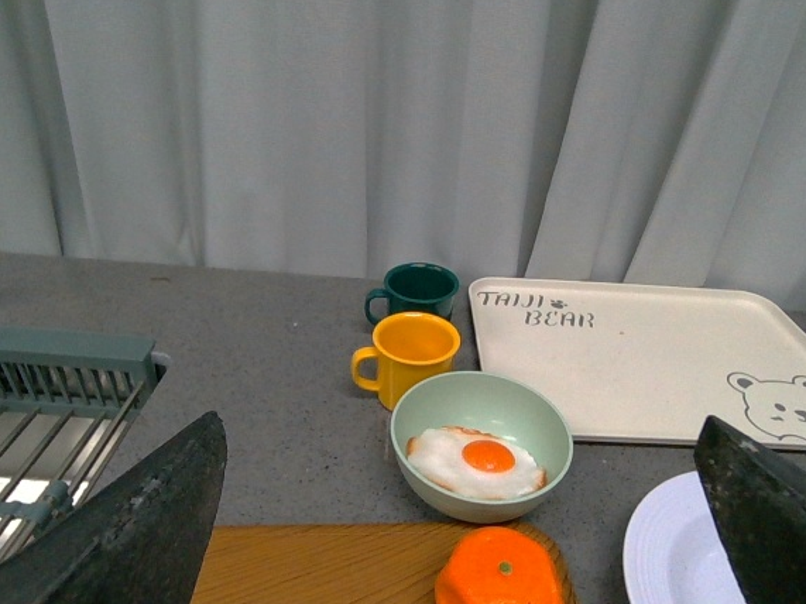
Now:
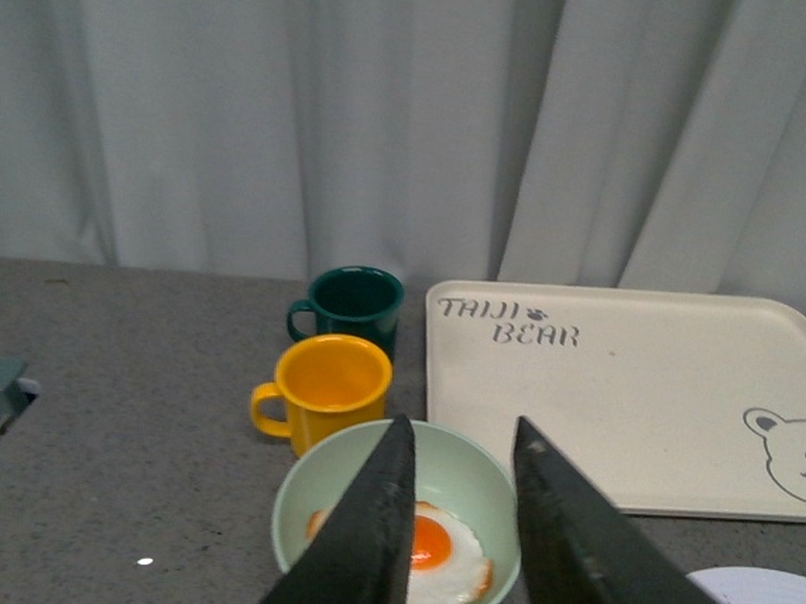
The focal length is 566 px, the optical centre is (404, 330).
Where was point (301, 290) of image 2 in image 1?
[364, 285]
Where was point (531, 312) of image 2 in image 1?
[554, 302]
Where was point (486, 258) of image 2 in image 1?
[516, 259]
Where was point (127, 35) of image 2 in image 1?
[237, 82]
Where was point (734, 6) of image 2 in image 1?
[712, 61]
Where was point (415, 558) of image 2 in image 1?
[490, 466]
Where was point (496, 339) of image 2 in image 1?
[527, 322]
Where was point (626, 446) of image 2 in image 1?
[636, 400]
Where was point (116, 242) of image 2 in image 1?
[207, 246]
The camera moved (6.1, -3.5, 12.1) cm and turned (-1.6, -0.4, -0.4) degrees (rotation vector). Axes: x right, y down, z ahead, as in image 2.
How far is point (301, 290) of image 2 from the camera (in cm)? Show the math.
In image 1: (364, 285)
Lens distortion: small
Without the rotation = (364, 285) rotated by (1.6, 0.4, 0.4) degrees = (368, 269)
Disparity in x = 368 - 301 = 67 px
Pixels from centre = 368 - 404 = -36 px
Depth = (focal length * move right - pixels from centre * move ahead) / disparity = (566 * 6.1 - (-36) * 12.1) / 67 = (3452.6 - (-435.6)) / 67 = 3888.2 / 67 = 58.0 cm
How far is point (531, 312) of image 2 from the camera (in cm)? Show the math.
In image 1: (554, 302)
Lens distortion: small
Without the rotation = (554, 302) rotated by (1.6, 0.4, 0.4) degrees = (559, 287)
Disparity in x = 559 - 531 = 28 px
Pixels from centre = 559 - 404 = 155 px
Depth = (focal length * move right - pixels from centre * move ahead) / disparity = (566 * 6.1 - 155 * 12.1) / 28 = (3452.6 - 1875.5) / 28 = 1577.1 / 28 = 56.3 cm
